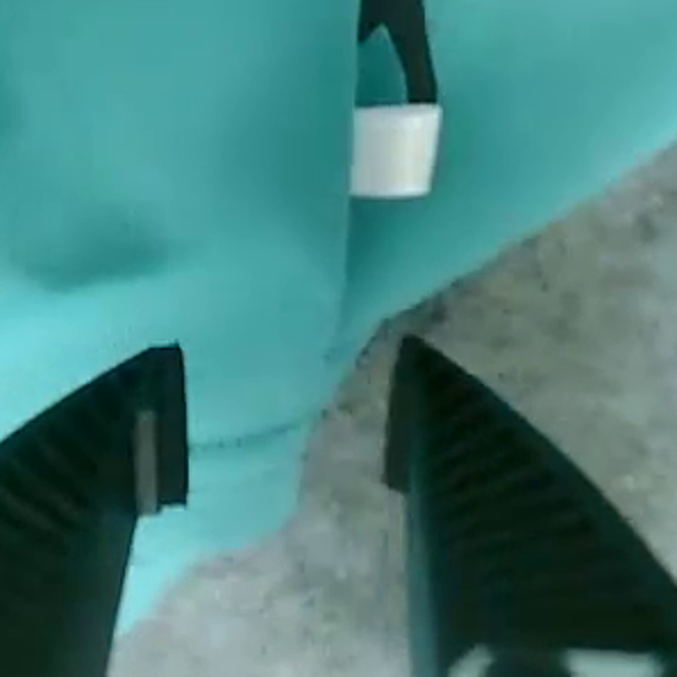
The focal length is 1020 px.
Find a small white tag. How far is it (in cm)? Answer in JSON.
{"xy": [396, 139], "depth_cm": 14.8}
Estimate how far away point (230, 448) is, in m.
0.181
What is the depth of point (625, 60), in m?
0.142
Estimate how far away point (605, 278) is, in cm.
17.3
